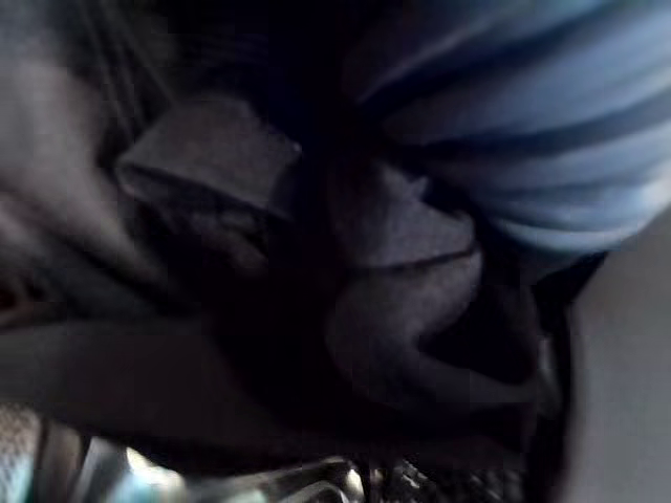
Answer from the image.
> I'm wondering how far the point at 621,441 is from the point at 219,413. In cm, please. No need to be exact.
~12cm.
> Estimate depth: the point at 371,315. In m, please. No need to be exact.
~0.06m.
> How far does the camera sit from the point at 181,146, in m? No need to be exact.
~0.07m.
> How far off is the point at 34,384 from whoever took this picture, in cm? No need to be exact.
~6cm.
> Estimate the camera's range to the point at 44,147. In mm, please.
~66mm.
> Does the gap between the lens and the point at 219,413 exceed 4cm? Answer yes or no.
Yes.
